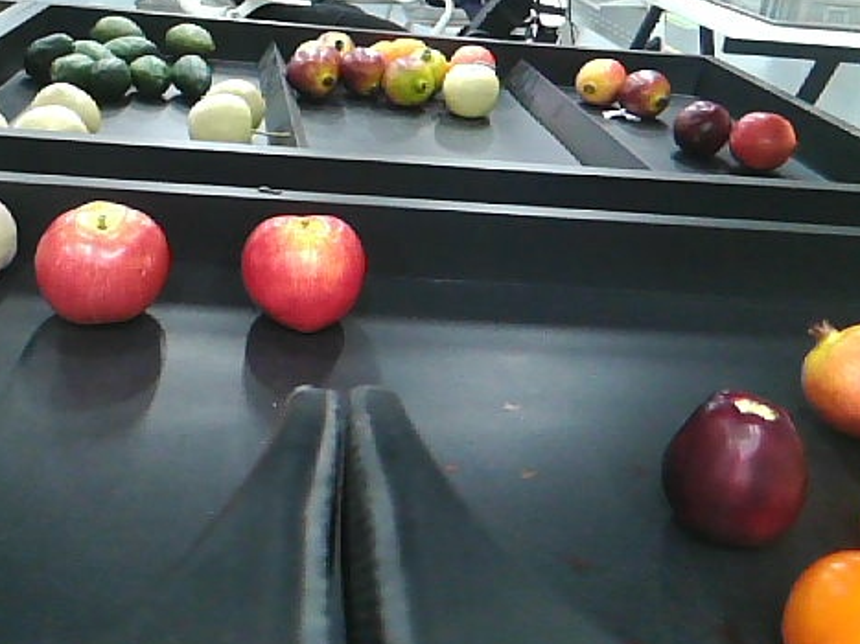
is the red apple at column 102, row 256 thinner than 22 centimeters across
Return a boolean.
true
